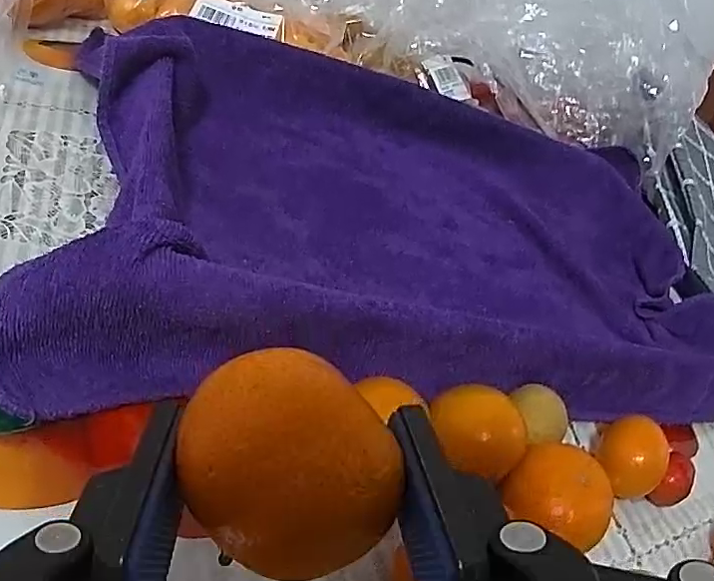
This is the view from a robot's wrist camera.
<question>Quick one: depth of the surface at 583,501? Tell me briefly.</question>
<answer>Approximately 17.5 cm.</answer>
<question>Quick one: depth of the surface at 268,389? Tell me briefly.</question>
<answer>Approximately 10.3 cm.</answer>
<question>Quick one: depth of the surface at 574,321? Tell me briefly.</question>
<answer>Approximately 29.9 cm.</answer>
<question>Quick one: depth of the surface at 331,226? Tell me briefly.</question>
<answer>Approximately 26.7 cm.</answer>
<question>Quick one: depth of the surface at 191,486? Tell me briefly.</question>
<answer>Approximately 9.9 cm.</answer>
